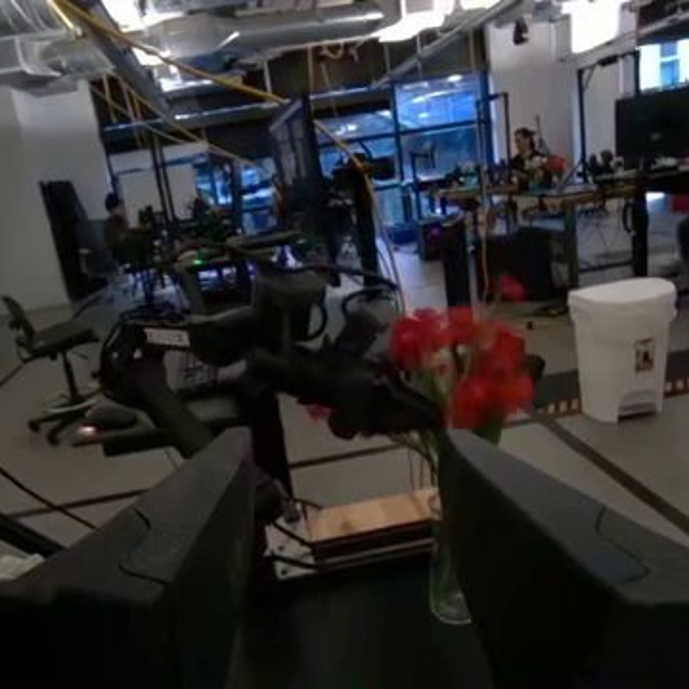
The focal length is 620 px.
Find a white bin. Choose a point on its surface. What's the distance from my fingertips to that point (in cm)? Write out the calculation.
Where the fingertips would meet: pixel (353, 453), depth ≈ 10.9 cm
White bin: pixel (626, 345), depth ≈ 284.2 cm
Ahead = object depth - fingertip depth = 284.2 - 10.9 = 273.3 cm
Right of the fingertips ≈ 152.6 cm
Down from the fingertips ≈ -3.0 cm
Straight-line distance = √(ahead² + right² + down²) = √(273.3² + 152.6² + (-3.0)²) = 313.0 cm
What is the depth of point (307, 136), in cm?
115.0
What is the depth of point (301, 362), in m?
0.634
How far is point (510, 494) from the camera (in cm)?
8.1
